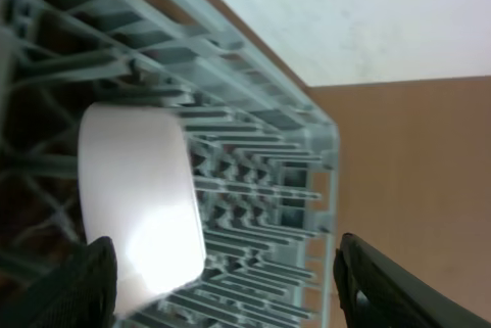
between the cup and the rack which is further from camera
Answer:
The rack
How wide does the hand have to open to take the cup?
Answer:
5.5 cm
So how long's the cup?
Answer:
10.1 cm
